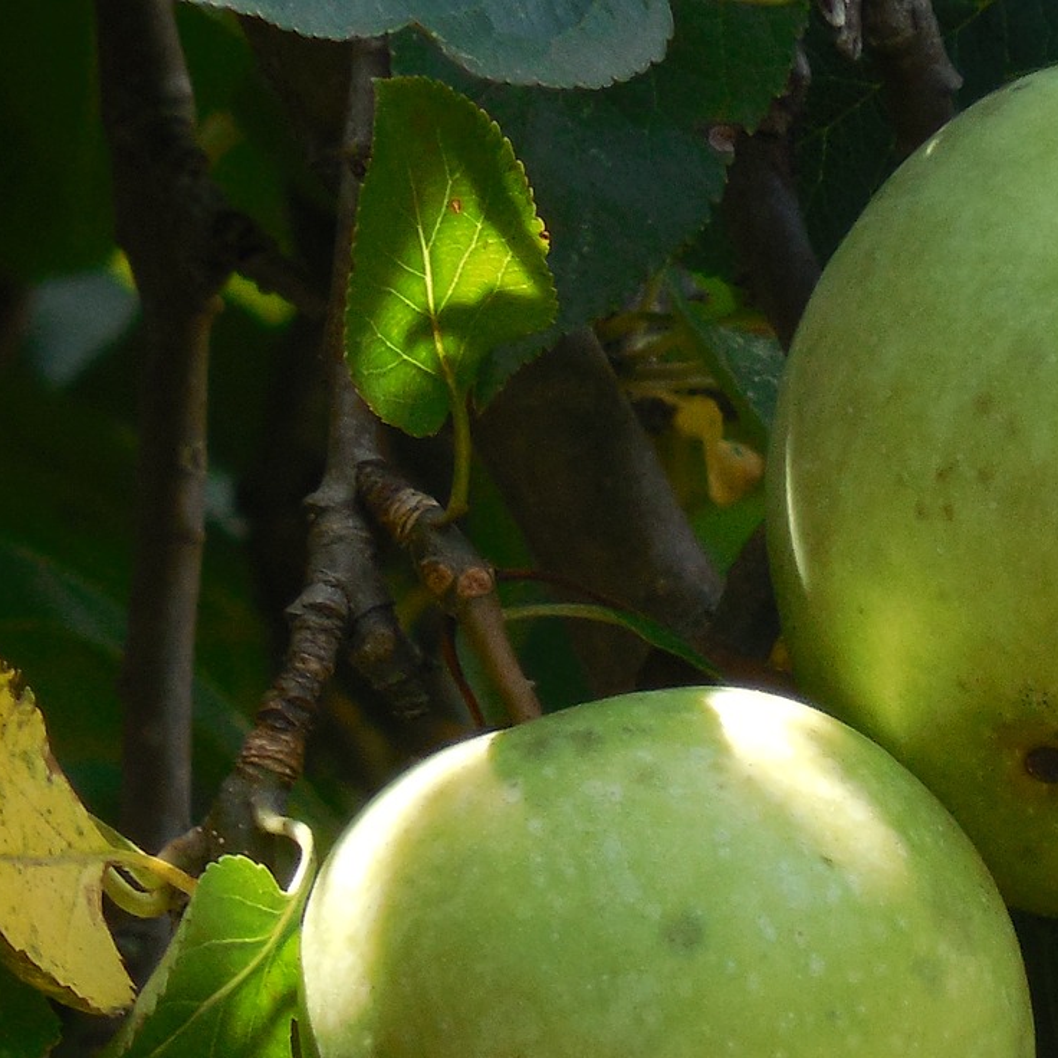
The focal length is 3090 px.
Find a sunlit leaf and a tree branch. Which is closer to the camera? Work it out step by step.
Sunlit leaf: pixel (442, 258), depth ≈ 28.8 cm
Tree branch: pixel (594, 503), depth ≈ 37.1 cm
Compare the depths: 28.8 < 37.1
Answer: sunlit leaf
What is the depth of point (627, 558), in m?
0.370
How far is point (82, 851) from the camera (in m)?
0.280
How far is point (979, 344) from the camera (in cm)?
26.9
